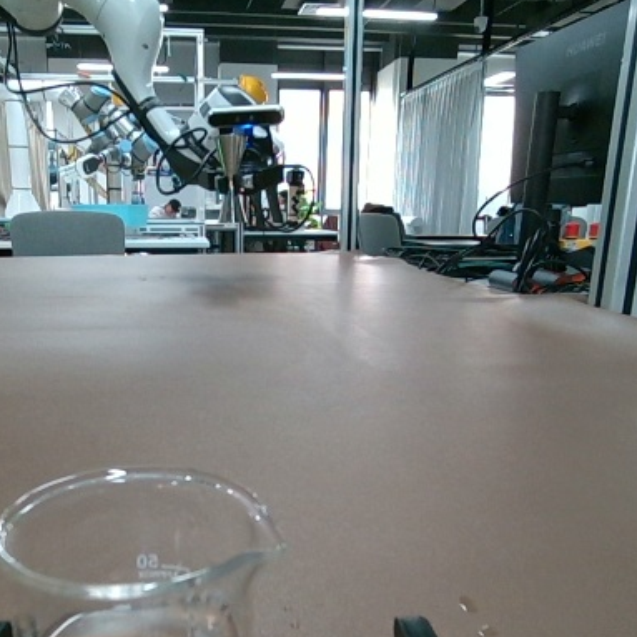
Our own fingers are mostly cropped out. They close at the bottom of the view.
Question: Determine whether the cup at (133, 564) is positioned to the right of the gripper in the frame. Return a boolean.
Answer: False

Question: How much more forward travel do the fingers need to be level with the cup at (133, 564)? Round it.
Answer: 0.06 m along the approach axis.

